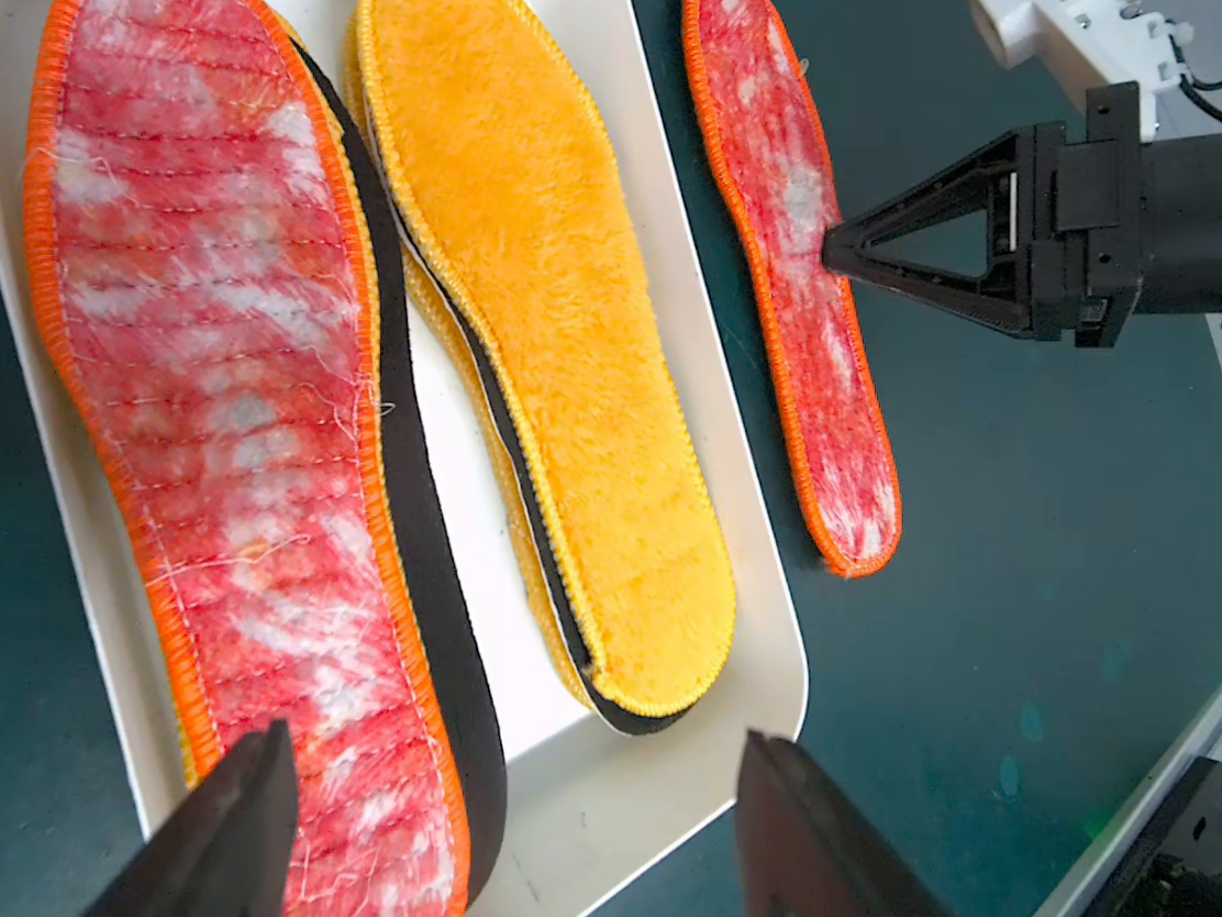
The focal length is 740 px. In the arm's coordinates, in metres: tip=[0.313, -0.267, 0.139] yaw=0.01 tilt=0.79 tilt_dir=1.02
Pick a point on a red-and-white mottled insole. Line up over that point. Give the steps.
Red-and-white mottled insole: at (763, 131)
Going straight down, the gripper lands at: (345, 659)
Error right in the picture: about 0.169 m
Error up in the picture: about 0.171 m
Picture right, in the arm's axes = (cos(yaw), sin(yaw)) = (cos(0.01), sin(0.01)) = (1.000, 0.010)
Picture up, in the arm's axes = (-sin(yaw), cos(yaw)) = (-0.010, 1.000)
Move = error right * picture right + error up * picture up = 0.169 * (1.000, 0.010) + 0.171 * (-0.010, 1.000) = (0.167, 0.173) m
Goal = tip + move = (0.313, -0.267) + (0.167, 0.173) = (0.480, -0.094) m
Length of the move = sqrt(0.167^2 + 0.173^2) = 0.240 m
Lined up before moving (within 0.02 m)? 0.240 >= 0.02, so no
